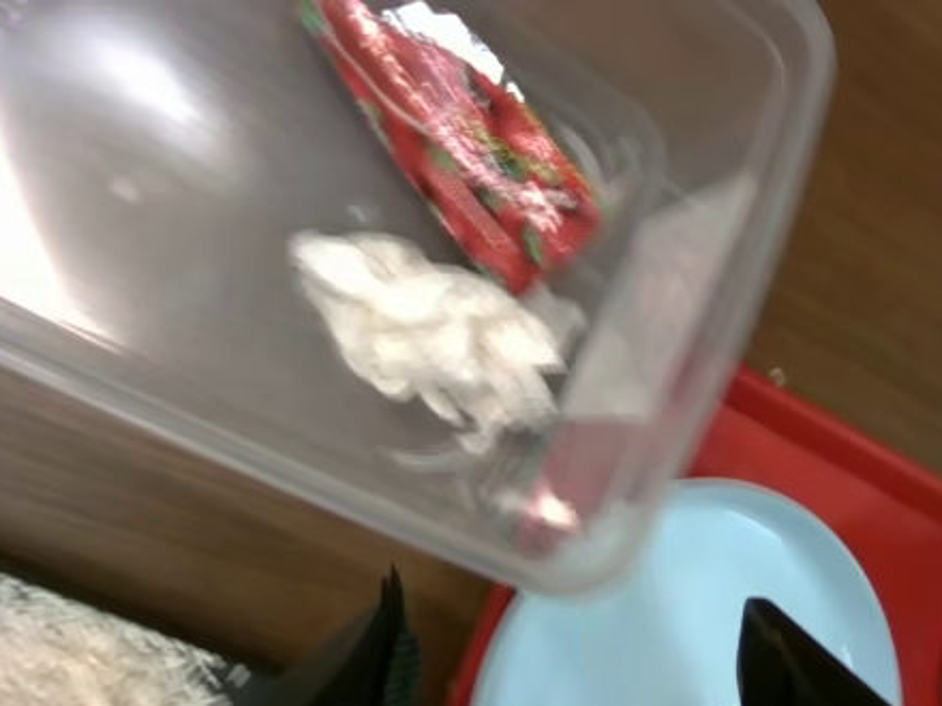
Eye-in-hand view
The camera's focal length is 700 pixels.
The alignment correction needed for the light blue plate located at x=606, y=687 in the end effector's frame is 1.2 cm to the right and 14.5 cm down.
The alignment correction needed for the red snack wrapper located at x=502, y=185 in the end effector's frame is 2.6 cm to the left and 2.7 cm up.
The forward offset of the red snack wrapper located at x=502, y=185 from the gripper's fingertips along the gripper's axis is 18.6 cm.
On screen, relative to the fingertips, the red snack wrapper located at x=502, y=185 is higher.
